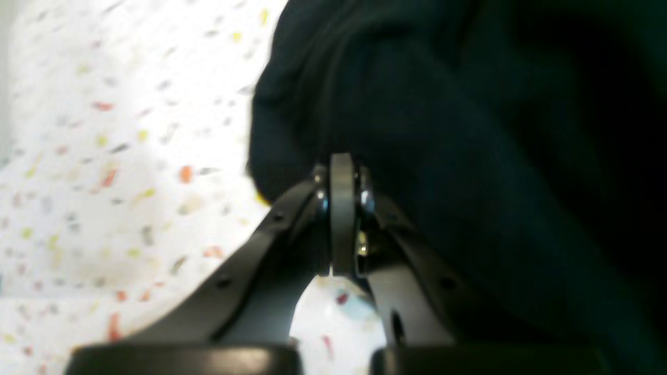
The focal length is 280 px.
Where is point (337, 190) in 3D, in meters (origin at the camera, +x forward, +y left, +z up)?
(0.097, 0.000, 0.000)

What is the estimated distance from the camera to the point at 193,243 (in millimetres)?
182

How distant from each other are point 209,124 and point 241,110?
2.5 centimetres

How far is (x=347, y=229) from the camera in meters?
0.096

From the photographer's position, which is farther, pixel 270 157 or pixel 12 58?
pixel 12 58

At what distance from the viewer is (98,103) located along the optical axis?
22.2cm

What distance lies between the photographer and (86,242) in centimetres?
20.5

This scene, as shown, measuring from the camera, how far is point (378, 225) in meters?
0.086

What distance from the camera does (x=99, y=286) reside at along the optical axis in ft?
0.644

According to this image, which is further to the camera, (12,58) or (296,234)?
(12,58)

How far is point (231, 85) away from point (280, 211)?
0.453 feet

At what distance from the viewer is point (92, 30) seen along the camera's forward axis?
0.239 meters

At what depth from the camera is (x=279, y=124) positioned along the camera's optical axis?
16.9 cm

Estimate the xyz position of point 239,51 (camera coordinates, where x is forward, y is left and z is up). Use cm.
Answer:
(19.2, 6.7, 9.5)

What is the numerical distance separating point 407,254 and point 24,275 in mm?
301

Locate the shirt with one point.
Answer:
(469, 157)

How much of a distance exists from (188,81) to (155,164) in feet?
0.209

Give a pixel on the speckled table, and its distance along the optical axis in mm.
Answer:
(105, 157), 212 mm

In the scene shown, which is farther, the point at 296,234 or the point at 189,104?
the point at 189,104
